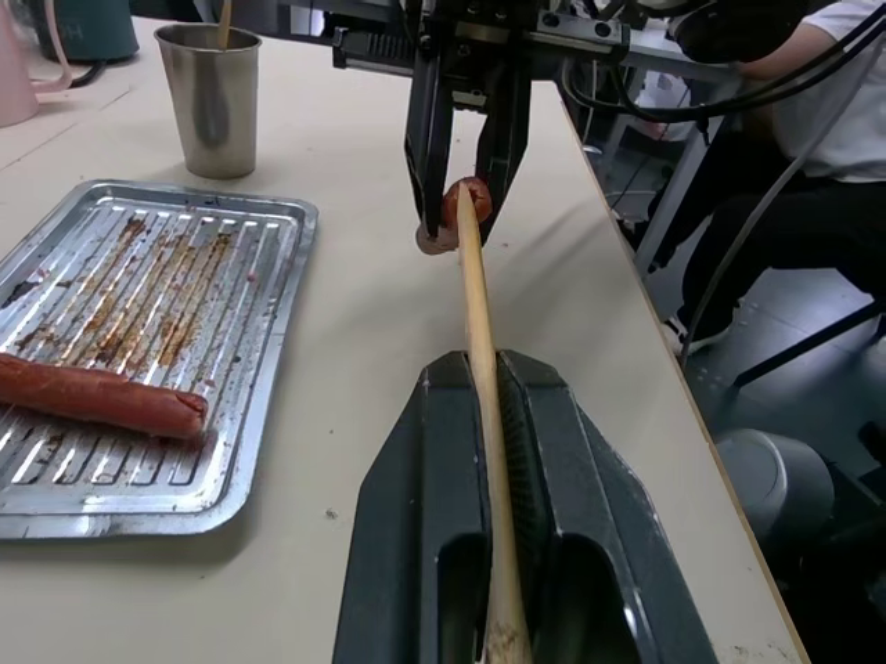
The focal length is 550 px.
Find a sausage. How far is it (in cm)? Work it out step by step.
Position in the image: (90, 394)
Edge pixels: (96, 420), (106, 371)
Size in pixels = √((106 − 96)² + (420 − 371)²) = 50 px
Actual size ≈ 1.8 cm
Depth = focal length × actual size ÷ size in pixels = 550 × 1.8 ÷ 50 = 19.8 cm
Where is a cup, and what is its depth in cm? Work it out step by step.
Position in the image: (213, 82)
Edge pixels: (172, 99), (256, 103)
Size in pixels = √((256 − 172)² + (103 − 99)²) = 84 px
Actual size ≈ 5.3 cm
Depth = focal length × actual size ÷ size in pixels = 550 × 5.3 ÷ 84 = 34.7 cm
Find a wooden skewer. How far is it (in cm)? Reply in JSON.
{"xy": [223, 44], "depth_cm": 34.3}
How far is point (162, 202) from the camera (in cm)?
33.2
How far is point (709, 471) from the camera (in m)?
0.243
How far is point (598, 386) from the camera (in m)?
0.272
